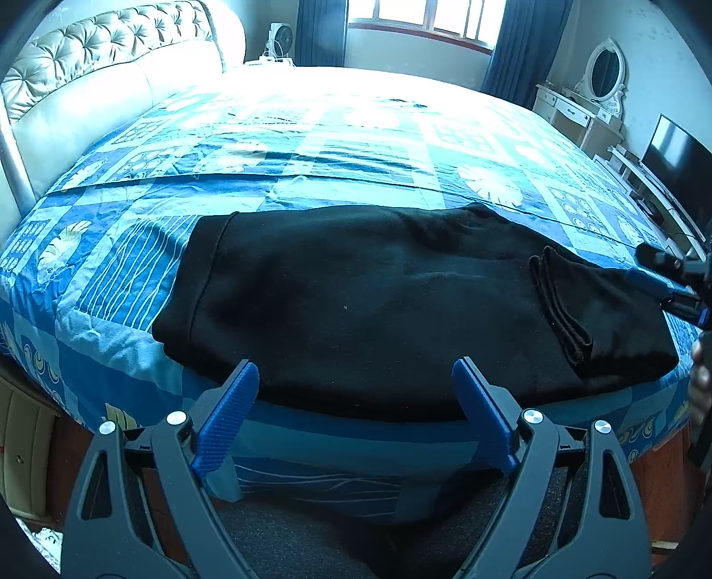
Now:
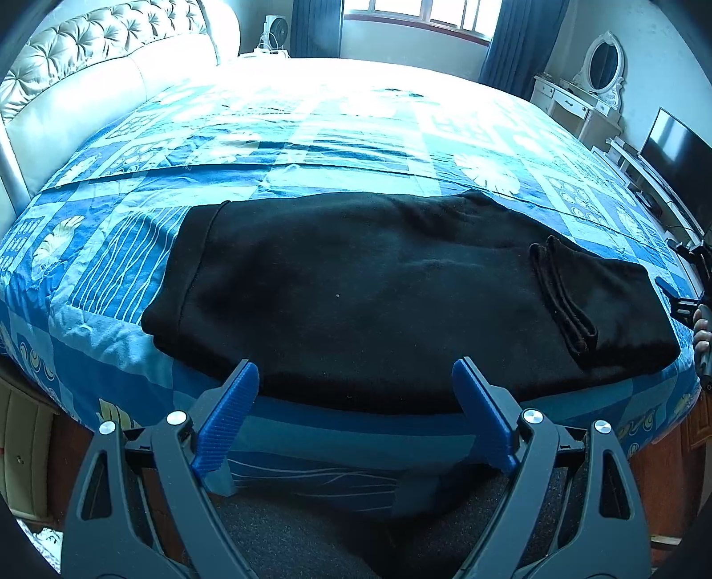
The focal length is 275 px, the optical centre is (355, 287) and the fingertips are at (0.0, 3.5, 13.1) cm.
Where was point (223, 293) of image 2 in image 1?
[232, 303]
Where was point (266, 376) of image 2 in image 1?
[273, 384]
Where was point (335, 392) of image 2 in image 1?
[340, 400]
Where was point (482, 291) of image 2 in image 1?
[483, 302]
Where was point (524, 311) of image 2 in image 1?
[524, 321]
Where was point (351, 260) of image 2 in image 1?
[356, 273]
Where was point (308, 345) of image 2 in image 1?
[314, 355]
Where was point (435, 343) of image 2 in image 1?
[439, 354]
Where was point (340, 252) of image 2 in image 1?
[346, 265]
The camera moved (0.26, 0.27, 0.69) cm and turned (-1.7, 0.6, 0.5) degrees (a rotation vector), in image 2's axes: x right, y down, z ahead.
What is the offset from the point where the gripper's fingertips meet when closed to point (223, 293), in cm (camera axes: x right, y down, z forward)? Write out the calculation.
In image 1: (232, 303)
Lens distortion: small
With the camera's turn undone = (232, 303) rotated by (1.7, -0.6, -0.5) degrees = (229, 296)
Shift in x = 229 - 223 = 6 px, too small to triangulate
Estimated depth ≈ 17.2 cm
Right of the camera ≈ -9.1 cm
Down from the camera ≈ 0.4 cm
From the fingertips = (right, down, depth) - fingertips = (-9.1, 0.4, 17.2) - (0.0, 3.5, 13.1) = (-9.1, -3.1, 4.1) cm
Between the fingers? no
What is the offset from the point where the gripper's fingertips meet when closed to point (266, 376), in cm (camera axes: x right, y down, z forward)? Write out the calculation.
In image 1: (273, 384)
Lens distortion: small
With the camera's turn undone = (273, 384) rotated by (1.7, -0.6, -0.5) degrees = (272, 376)
Shift in x = 272 - 266 = 6 px, too small to triangulate
Estimated depth ≈ 15.4 cm
Right of the camera ≈ -5.4 cm
Down from the camera ≈ 5.4 cm
From the fingertips = (right, down, depth) - fingertips = (-5.4, 5.4, 15.4) - (0.0, 3.5, 13.1) = (-5.4, 1.9, 2.3) cm
Between the fingers? no
